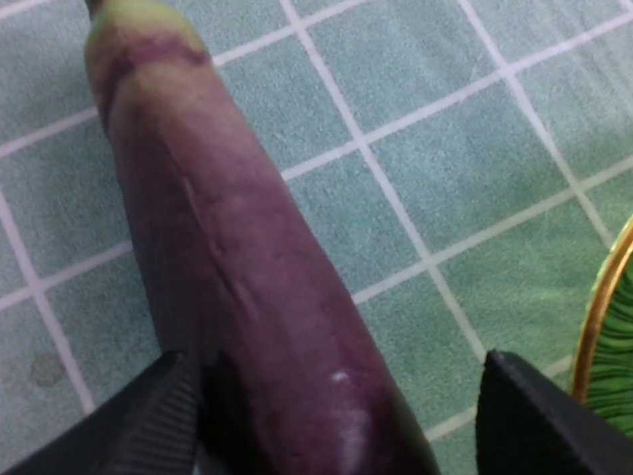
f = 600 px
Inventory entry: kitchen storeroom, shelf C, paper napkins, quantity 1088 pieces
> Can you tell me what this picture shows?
A long purple eggplant lies on a blue-green surface with a pale grid, with two dark gripper fingers at the bottom and part of a gold-rimmed green object at the right.
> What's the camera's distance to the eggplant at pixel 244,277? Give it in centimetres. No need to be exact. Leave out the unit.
11
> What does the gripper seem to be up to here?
Reaching for or handling an eggplant
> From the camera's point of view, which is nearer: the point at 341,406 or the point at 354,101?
point at 341,406
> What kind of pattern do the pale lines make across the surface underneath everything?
A grid of squares, like tiles
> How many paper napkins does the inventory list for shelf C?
The inventory lists 1088 pieces.
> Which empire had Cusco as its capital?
The Inca Empire
